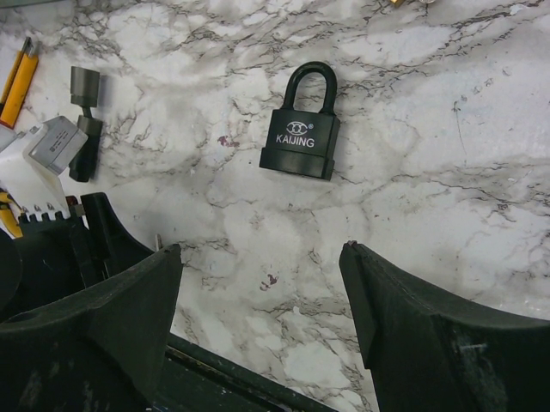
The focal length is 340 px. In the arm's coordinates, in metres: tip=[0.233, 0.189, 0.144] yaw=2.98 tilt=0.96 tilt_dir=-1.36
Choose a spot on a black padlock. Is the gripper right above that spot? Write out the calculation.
Black padlock: at (301, 142)
Going straight down, the gripper lands at: (349, 231)
Gap right in the picture ≈ -0.026 m
Gap up in the picture ≈ 0.069 m
Picture right, in the arm's axes = (cos(yaw), sin(yaw)) = (cos(2.98), sin(2.98)) = (-0.987, 0.161)
Picture up, in the arm's axes = (-sin(yaw), cos(yaw)) = (-0.161, -0.987)
Move = gap right * picture right + gap up * picture up = -0.026 * (-0.987, 0.161) + 0.069 * (-0.161, -0.987) = (0.015, -0.072) m
New position = tip + move = (0.233, 0.189) + (0.015, -0.072) = (0.248, 0.117) m
Length of the move = sqrt(0.015^2 + (-0.072)^2) = 0.074 m
Lined up (within 0.02 m)? 0.074 >= 0.02, so no
